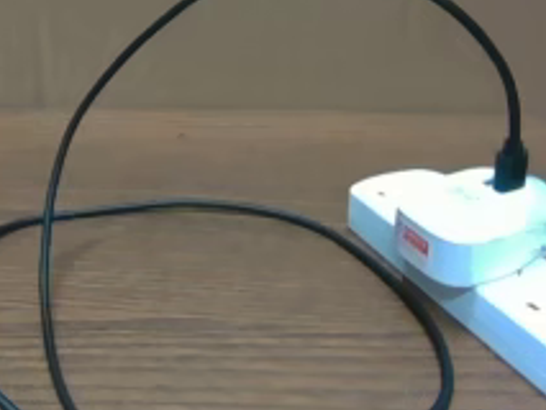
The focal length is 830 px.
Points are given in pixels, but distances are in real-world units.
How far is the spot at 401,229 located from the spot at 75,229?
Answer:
Approximately 181 millimetres.
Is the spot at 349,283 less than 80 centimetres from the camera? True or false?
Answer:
True.
